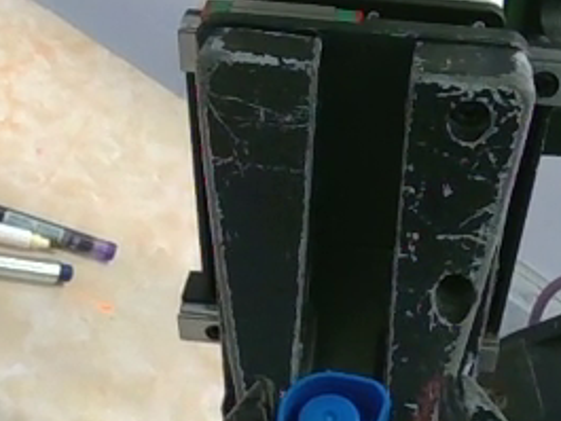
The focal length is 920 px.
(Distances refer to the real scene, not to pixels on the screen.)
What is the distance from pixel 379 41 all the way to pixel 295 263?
0.141 feet

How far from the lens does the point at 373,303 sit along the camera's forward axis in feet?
0.58

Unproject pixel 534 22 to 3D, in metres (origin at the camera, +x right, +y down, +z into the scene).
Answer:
(0.069, -0.051, 0.247)

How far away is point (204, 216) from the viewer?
0.606 ft

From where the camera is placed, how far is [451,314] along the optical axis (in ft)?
0.55

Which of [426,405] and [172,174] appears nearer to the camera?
[426,405]

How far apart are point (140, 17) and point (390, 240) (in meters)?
0.48

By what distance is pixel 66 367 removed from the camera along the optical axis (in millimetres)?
425

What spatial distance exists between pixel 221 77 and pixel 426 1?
0.04 meters

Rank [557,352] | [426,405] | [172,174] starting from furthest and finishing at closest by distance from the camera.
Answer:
[172,174]
[557,352]
[426,405]

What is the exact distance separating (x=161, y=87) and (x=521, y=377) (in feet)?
1.10

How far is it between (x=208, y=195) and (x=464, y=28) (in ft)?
0.18

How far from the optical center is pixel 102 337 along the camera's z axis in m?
0.45

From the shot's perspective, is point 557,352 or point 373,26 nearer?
point 373,26

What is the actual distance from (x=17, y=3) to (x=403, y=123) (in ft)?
1.58

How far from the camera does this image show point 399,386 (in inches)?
6.60

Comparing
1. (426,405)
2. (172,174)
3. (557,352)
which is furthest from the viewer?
(172,174)

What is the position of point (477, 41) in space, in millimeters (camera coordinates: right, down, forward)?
(36, -30, 164)

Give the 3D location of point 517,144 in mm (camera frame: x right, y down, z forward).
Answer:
(42, -11, 159)

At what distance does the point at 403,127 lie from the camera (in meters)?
0.17

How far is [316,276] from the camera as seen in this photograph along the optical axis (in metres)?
0.18

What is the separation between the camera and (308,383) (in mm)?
132

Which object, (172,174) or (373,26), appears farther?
(172,174)
